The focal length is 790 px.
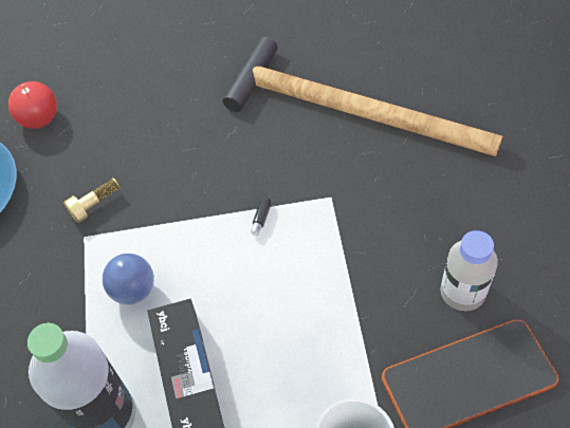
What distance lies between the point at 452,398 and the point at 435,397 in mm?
16

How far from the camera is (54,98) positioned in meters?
0.988

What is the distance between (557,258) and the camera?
2.834ft

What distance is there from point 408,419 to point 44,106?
57.4cm

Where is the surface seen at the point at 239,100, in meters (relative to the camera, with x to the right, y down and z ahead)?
(-0.057, -0.141, 0.981)

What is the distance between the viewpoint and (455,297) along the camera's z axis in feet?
2.686

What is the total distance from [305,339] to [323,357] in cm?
2.7

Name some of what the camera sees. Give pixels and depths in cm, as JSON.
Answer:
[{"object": "bolt", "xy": [89, 200], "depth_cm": 91.3}, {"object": "ball", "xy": [128, 278], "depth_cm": 81.7}, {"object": "hammer", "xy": [349, 103], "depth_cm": 96.7}]

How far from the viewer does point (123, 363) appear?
32.39 inches

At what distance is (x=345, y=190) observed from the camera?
0.926m

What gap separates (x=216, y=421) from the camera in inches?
29.32

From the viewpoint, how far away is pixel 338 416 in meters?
0.715

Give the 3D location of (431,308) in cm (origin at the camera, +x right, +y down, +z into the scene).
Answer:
(15.5, 10.0, 84.0)

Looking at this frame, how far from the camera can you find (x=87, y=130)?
999mm
